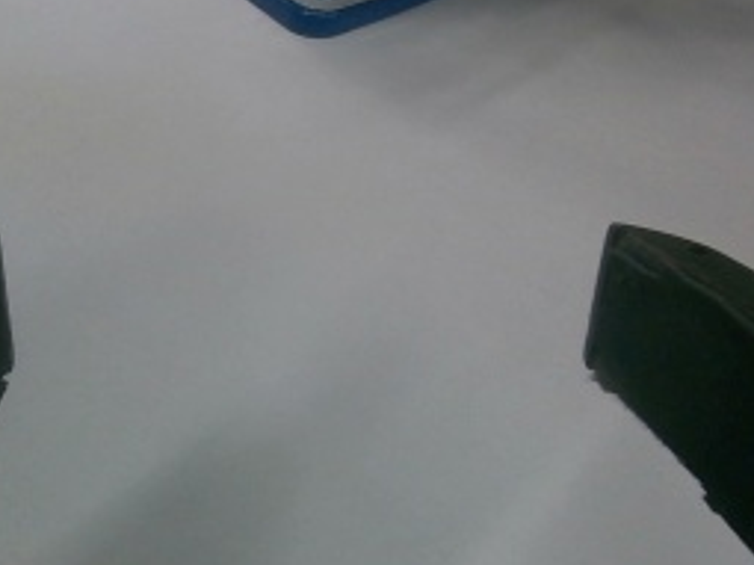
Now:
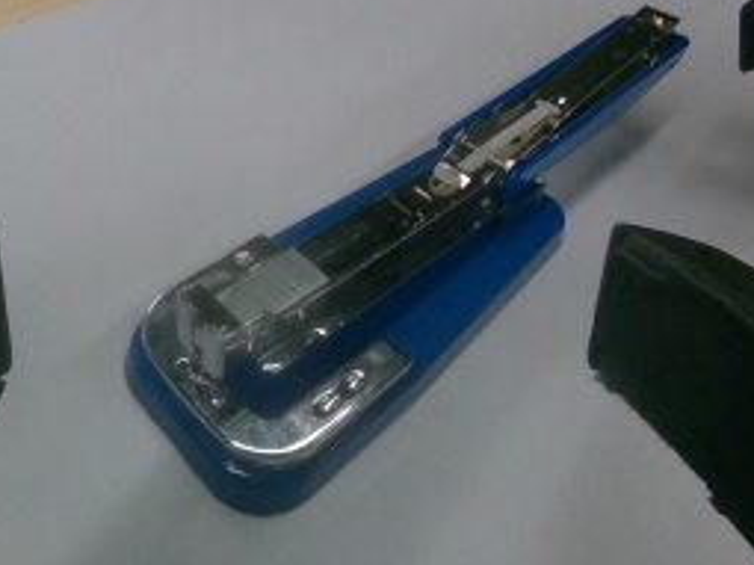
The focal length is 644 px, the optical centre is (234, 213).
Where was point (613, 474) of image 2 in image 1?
[502, 46]
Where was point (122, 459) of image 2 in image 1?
[242, 16]
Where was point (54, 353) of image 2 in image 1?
out of view
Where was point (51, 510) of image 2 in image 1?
[207, 26]
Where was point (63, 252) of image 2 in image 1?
out of view
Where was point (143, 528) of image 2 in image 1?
[253, 35]
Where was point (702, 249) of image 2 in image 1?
on the gripper
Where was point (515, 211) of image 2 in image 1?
out of view
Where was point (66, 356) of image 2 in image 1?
out of view
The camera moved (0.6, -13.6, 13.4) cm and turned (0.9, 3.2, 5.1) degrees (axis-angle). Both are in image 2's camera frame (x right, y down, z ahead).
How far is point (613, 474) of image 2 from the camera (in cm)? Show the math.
Match in image 1: (502, 46)
Lens distortion: small
Corrected for the turn = (502, 46) rotated by (-0.9, -3.2, -5.1) degrees = (445, 39)
Parallax in y = 39 - 474 = -435 px
Pixels from centre = 39 - 213 = -174 px
Depth = (focal length * move down - pixels from centre * move ahead) / parallax = (644 * (-13.6) - (-174) * 13.4) / (-435) = (-8758.4 - (-2331.6)) / (-435) = -6426.8 / (-435) = 14.8 cm
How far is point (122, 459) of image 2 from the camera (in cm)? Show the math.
Match in image 1: (242, 16)
Lens distortion: small
Corrected for the turn = (242, 16) rotated by (-0.9, -3.2, -5.1) degrees = (189, 28)
Parallax in y = 28 - 459 = -431 px
Pixels from centre = 28 - 213 = -185 px
Depth = (focal length * move down - pixels from centre * move ahead) / parallax = (644 * (-13.6) - (-185) * 13.4) / (-431) = (-8758.4 - (-2479)) / (-431) = -6279.4 / (-431) = 14.6 cm
